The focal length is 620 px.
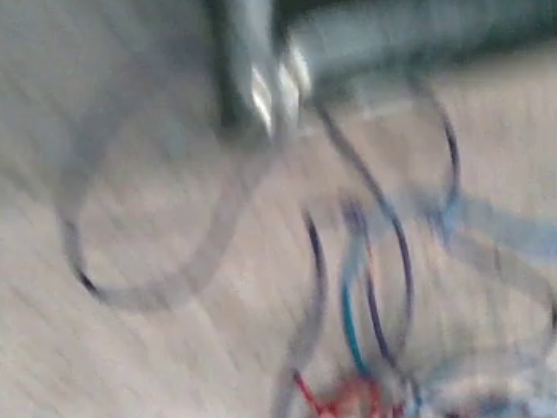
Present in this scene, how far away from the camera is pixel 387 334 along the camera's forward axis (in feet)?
0.59

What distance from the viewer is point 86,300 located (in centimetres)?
15.7

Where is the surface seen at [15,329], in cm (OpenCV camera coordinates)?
(-6.7, 3.1, 15.3)

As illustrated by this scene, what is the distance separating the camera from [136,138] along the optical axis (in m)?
0.16

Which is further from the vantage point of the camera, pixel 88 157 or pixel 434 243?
pixel 434 243

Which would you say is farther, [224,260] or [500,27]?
[224,260]

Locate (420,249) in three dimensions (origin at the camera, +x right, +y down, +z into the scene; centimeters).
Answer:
(4.1, 1.2, 18.0)

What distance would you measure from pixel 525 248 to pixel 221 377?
0.324ft

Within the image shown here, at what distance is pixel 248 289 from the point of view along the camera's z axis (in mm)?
168

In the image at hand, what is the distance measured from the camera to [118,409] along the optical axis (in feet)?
0.53

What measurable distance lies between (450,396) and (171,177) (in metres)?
0.11

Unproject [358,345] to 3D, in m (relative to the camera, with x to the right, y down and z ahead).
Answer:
(0.023, 0.039, 0.178)

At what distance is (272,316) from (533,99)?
9.8 cm

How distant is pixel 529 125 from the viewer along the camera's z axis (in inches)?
7.33

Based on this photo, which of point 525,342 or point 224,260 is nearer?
point 224,260

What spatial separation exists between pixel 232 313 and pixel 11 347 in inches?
2.27

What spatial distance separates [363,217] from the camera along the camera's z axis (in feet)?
0.57

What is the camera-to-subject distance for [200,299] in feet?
0.54

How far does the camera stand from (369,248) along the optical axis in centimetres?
17.6

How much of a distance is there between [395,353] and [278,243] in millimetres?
49

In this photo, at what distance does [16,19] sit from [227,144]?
0.06m

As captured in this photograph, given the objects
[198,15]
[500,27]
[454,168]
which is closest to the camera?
[500,27]

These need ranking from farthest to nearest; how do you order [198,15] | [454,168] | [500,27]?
[454,168] → [198,15] → [500,27]
